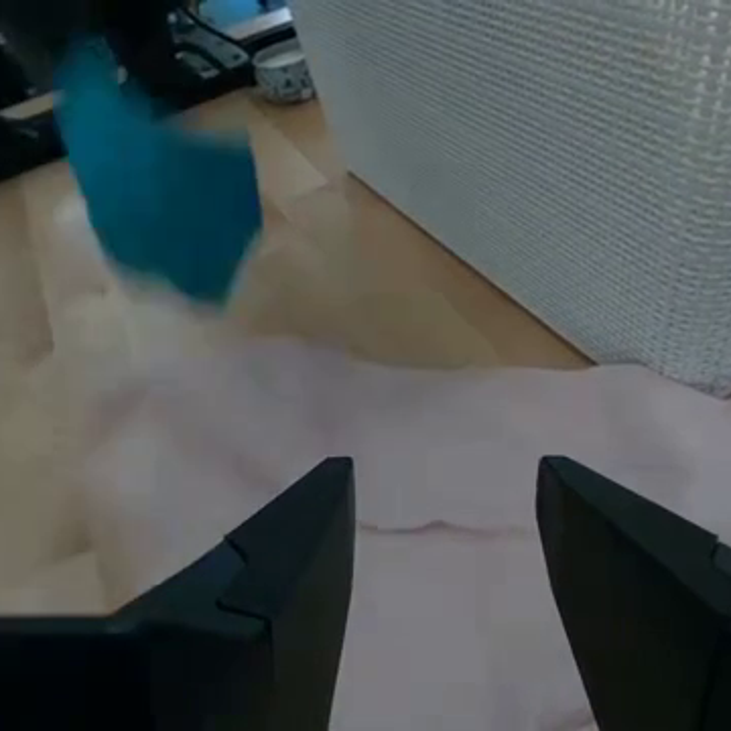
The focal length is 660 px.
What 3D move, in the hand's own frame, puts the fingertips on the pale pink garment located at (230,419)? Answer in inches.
left by 3.6 in, down by 3.6 in and forward by 8.7 in
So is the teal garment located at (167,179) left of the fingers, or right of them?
left
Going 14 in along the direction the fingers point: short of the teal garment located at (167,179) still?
nope
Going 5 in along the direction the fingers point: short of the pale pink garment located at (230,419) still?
yep
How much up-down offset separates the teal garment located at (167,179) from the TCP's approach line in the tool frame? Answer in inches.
up by 1.5 in
